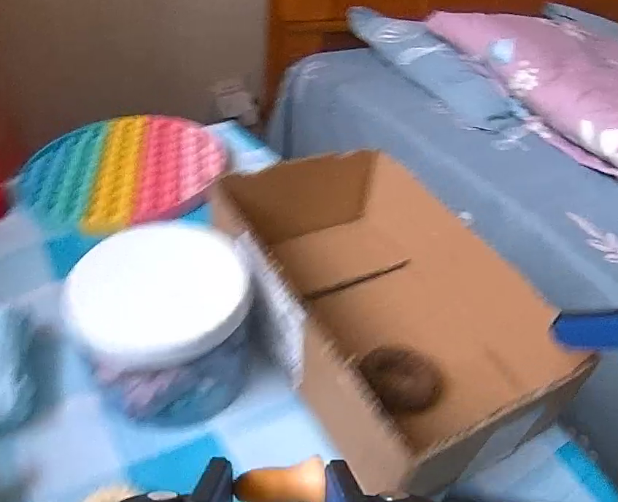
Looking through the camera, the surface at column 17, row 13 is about 0.927 m away.
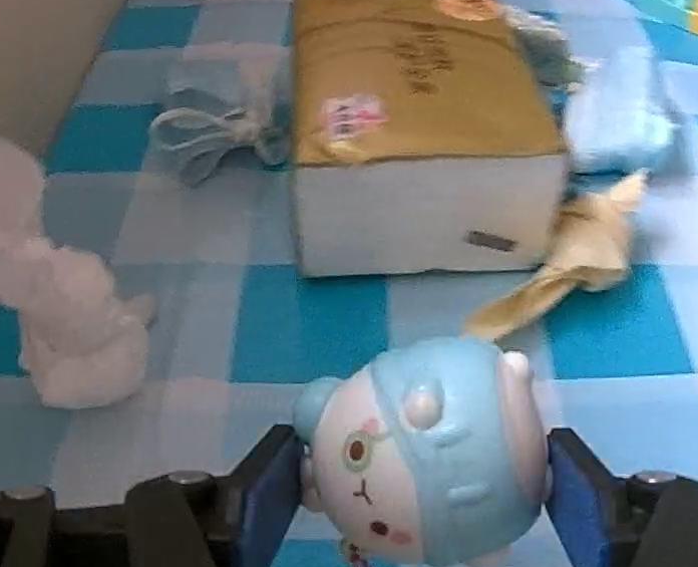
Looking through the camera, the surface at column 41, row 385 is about 0.228 m away.
